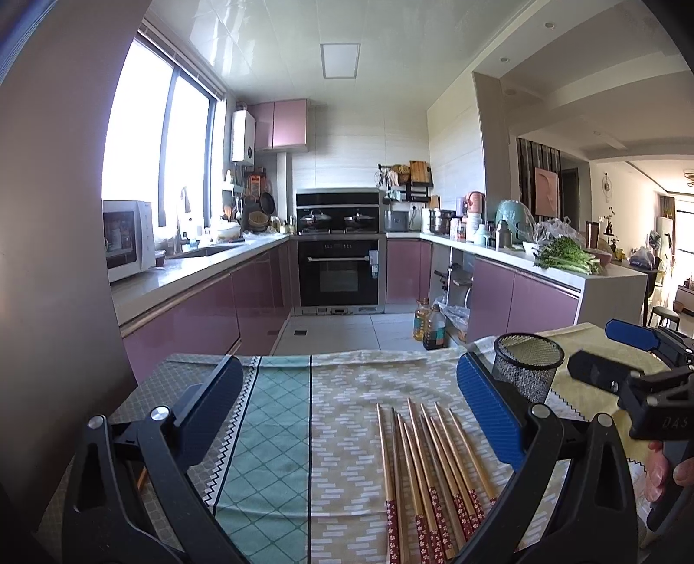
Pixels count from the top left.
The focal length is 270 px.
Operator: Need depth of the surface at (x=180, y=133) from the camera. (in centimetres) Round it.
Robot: approx. 150 cm
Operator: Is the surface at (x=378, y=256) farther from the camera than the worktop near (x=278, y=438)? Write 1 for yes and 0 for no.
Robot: 1
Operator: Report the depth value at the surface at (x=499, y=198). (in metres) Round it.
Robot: approx. 1.73 m
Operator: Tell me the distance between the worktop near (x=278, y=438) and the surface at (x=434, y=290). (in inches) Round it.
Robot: approx. 83 in
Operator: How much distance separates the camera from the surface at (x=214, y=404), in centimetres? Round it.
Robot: approx. 8 cm
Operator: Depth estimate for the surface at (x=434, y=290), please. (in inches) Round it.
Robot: approx. 87 in
